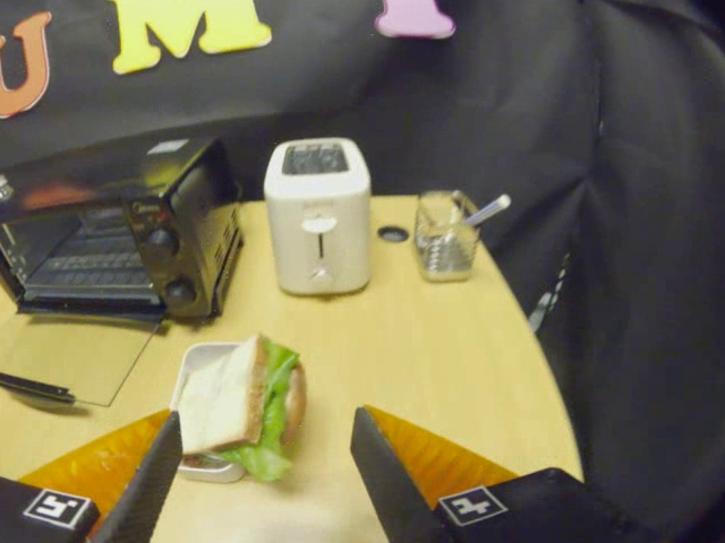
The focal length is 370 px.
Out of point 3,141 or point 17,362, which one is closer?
point 17,362

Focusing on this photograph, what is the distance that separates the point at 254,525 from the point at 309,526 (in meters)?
0.045

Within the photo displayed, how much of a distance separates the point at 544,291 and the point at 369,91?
790 millimetres

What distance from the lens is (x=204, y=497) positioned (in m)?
0.231

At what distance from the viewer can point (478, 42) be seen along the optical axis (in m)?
0.578

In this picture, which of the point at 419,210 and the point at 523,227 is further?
the point at 523,227

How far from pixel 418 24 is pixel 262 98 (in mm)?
374

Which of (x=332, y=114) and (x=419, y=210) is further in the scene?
(x=332, y=114)

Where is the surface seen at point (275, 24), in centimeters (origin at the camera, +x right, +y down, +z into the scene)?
(-12.0, -54.5, 53.3)

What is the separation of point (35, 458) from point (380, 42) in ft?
2.962

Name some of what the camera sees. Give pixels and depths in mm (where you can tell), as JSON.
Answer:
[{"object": "white toaster", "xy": [317, 215], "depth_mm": 400}, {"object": "wire cutlery holder", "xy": [444, 238]}, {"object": "sandwich", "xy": [244, 402]}, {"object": "black electric oven", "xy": [119, 232]}, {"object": "small white tray", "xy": [198, 359]}]

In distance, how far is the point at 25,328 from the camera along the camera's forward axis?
0.360m

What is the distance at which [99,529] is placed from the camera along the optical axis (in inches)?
1.84

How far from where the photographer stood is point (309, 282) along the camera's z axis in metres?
0.458

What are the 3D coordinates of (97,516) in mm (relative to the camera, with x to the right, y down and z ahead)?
(-58, 72, 51)

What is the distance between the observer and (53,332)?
363mm

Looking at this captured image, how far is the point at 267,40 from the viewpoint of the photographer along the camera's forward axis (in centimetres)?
55.2

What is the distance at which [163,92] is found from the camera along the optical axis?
58.0cm
